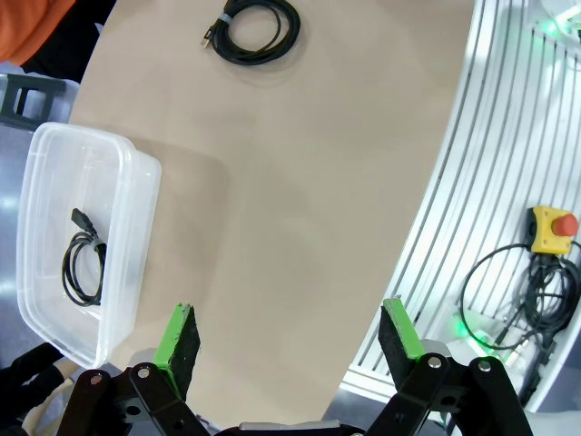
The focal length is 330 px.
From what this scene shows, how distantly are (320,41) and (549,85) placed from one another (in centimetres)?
47.7

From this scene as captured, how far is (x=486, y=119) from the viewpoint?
0.497 metres

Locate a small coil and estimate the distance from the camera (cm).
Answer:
(84,267), 48.9 cm

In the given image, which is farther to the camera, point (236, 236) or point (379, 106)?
point (236, 236)

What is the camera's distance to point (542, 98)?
0.468m

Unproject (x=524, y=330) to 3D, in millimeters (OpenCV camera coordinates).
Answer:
(440, 198, 486)

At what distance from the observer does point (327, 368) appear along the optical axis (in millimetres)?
437

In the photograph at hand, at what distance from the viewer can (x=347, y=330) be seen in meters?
0.427

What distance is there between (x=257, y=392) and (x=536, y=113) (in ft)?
2.296

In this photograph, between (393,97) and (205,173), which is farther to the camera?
(205,173)

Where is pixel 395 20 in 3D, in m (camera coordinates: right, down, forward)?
(0.146, -0.282, 0.378)

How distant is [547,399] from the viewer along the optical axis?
0.449 metres

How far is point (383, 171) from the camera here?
40.2 centimetres

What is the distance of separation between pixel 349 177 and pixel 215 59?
25.7 centimetres

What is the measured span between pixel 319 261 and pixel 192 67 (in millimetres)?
334

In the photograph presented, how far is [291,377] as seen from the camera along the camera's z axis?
44.8cm

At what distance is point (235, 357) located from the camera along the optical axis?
0.462m

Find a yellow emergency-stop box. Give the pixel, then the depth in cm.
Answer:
(553, 230), 43.0 cm

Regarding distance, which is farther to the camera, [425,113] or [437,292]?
[437,292]
